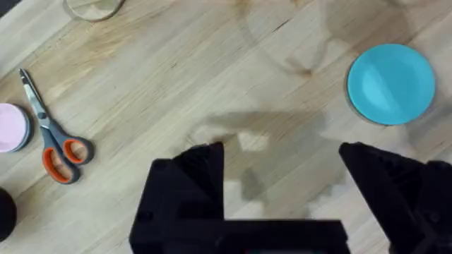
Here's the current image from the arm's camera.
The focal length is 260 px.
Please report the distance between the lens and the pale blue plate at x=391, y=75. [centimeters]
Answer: 36.4 centimeters
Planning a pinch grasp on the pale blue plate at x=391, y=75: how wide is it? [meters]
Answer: 0.115 meters
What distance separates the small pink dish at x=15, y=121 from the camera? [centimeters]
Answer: 41.7 centimeters
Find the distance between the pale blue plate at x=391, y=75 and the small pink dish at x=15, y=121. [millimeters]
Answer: 582 millimeters
